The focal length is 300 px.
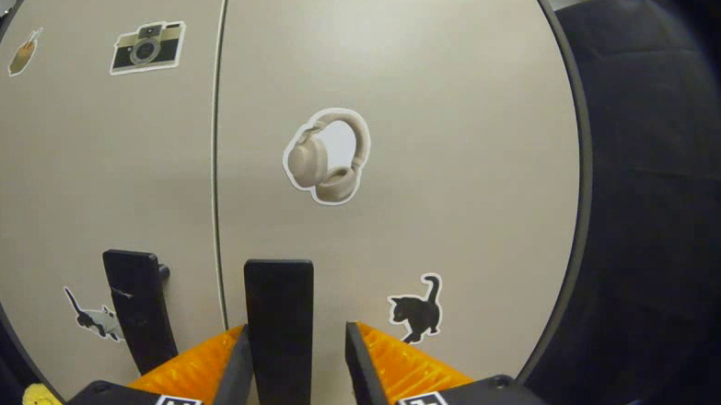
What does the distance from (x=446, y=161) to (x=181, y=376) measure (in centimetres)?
18.0

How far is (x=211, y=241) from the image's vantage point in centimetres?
14.5

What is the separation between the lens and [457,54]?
0.163 meters

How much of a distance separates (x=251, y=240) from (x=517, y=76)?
0.219m

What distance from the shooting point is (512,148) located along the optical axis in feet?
0.585

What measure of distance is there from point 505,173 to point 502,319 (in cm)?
12.6

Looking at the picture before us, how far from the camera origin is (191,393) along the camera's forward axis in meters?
0.070

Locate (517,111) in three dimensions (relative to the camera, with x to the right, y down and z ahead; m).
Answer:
(0.114, -0.069, 0.177)

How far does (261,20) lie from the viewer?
134mm

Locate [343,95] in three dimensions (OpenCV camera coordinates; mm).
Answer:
(-7, -66, 151)

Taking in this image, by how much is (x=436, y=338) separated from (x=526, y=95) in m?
0.204

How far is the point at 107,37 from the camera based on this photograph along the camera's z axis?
0.361ft

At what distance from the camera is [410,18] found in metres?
0.153

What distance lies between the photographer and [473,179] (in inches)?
6.83

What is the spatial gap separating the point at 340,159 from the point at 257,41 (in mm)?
91

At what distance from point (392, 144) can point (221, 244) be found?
113 millimetres

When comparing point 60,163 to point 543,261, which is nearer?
point 60,163

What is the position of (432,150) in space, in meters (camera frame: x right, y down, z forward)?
(0.043, -0.033, 0.165)

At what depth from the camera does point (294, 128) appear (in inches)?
5.80

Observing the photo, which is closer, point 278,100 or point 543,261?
point 278,100
